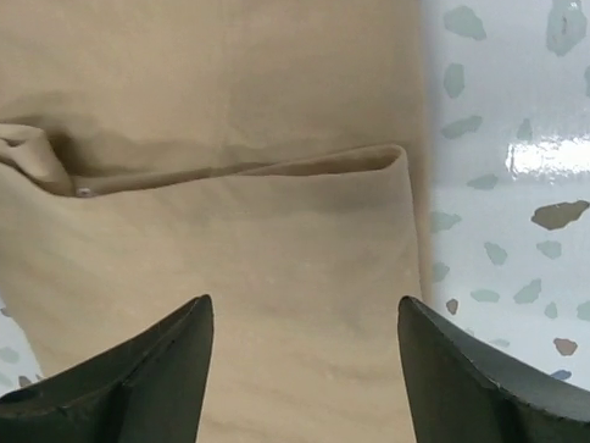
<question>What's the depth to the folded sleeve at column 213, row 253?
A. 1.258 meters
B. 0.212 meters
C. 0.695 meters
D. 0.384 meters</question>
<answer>B. 0.212 meters</answer>
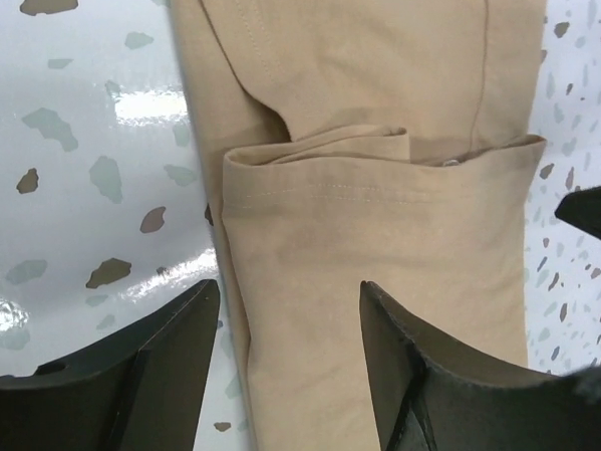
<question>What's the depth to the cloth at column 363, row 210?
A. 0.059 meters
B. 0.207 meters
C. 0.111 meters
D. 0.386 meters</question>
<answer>B. 0.207 meters</answer>
